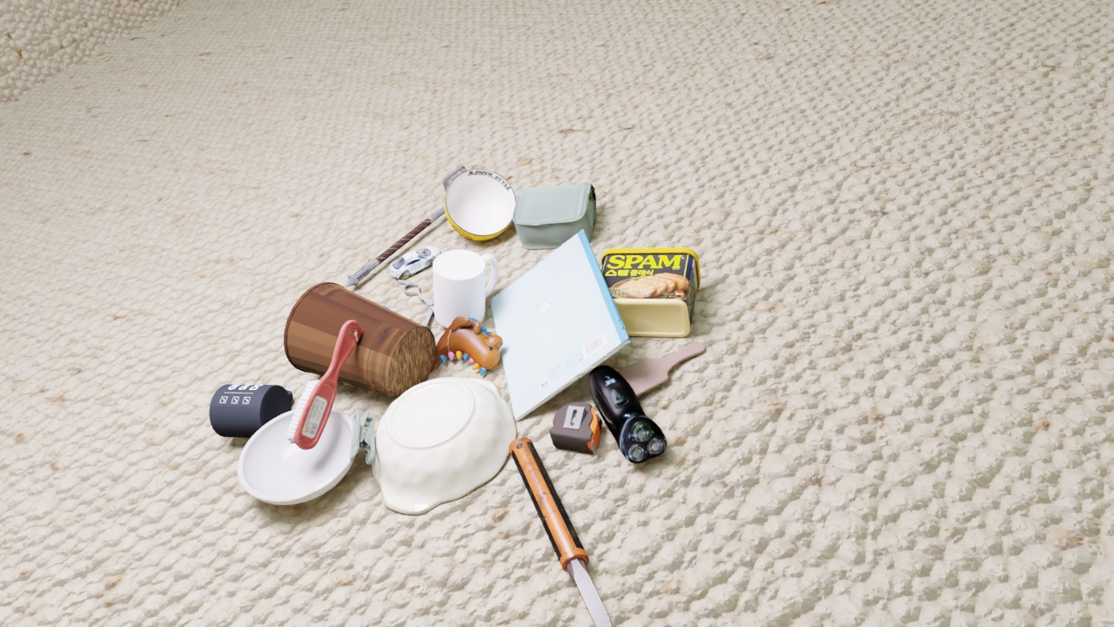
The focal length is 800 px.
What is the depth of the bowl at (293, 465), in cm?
99.8
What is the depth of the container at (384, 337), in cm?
109.1
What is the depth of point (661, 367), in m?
1.013
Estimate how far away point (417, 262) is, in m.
1.284
